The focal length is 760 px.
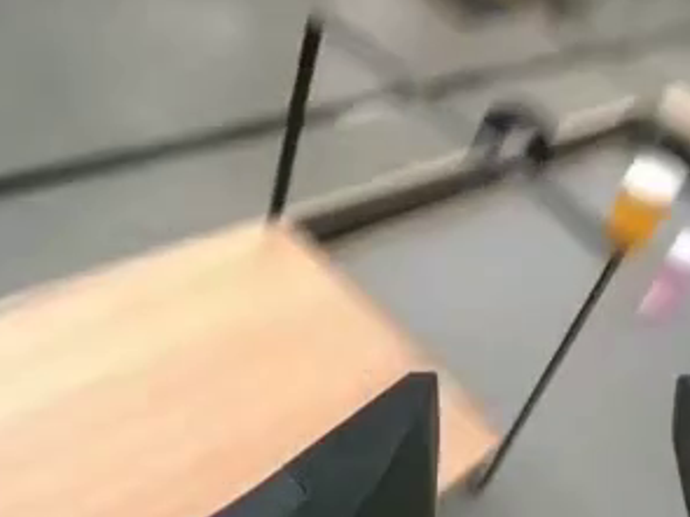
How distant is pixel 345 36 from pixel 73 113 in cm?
93.6

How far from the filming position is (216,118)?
210.9cm

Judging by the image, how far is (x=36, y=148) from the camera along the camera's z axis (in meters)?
1.887

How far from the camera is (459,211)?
60.7cm

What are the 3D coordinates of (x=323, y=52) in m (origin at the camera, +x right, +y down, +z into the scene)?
(-0.055, -0.645, 2.442)

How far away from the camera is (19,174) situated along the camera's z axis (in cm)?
180.6

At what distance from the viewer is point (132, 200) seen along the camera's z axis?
5.958 ft

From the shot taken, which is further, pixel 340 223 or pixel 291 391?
pixel 340 223

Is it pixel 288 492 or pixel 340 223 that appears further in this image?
pixel 340 223

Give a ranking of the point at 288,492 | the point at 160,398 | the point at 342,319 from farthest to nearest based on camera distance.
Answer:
the point at 342,319
the point at 160,398
the point at 288,492

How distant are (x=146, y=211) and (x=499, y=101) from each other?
3.948 feet

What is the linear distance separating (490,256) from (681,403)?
0.485 metres

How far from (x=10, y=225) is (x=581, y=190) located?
52.98 inches

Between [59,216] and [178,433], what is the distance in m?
1.478

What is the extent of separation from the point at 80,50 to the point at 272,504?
2331 millimetres

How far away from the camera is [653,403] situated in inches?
19.28

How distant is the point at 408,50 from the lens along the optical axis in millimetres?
2591

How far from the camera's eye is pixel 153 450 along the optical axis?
1.156ft

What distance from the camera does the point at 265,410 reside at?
0.378 meters

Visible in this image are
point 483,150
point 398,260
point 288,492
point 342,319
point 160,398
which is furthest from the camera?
point 483,150

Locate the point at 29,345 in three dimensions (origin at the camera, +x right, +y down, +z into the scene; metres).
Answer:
(-0.142, 0.040, 0.382)

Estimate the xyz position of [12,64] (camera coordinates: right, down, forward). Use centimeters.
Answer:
(-82.2, -49.1, 211.3)

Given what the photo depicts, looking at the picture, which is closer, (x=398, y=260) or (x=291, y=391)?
(x=291, y=391)
